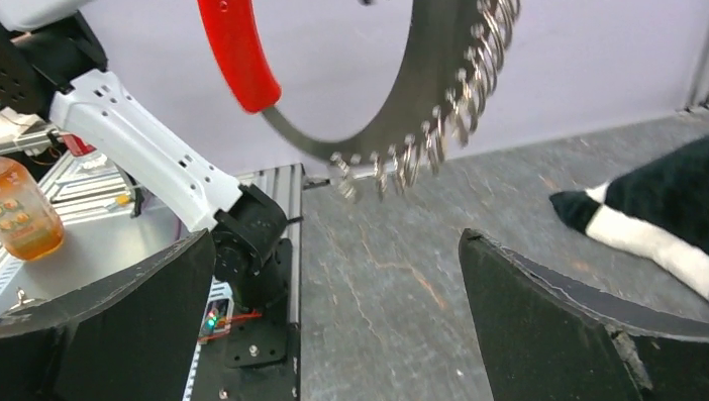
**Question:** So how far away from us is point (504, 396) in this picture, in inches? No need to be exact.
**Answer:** It's about 4 inches away.

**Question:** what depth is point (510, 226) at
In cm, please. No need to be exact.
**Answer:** Close to 58 centimetres.

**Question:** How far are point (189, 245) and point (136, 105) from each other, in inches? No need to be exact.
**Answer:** Straight line: 15 inches.

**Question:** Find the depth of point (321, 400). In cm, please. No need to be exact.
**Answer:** That's 43 centimetres.

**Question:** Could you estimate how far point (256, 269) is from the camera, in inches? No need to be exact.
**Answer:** Estimated at 18 inches.

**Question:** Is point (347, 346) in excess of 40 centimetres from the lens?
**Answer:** yes

